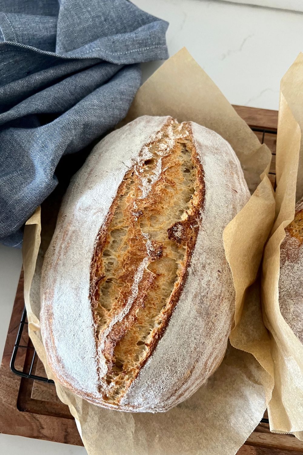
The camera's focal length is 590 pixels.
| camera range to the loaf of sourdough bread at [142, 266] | 484 mm. |
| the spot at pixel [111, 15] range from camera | 594 mm. |
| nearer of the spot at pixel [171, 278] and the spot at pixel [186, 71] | The spot at pixel [171, 278]. |
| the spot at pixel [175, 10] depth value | 672 mm. |
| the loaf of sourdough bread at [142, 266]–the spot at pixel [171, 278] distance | 25 mm. |
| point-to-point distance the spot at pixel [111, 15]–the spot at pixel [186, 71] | 95 mm. |
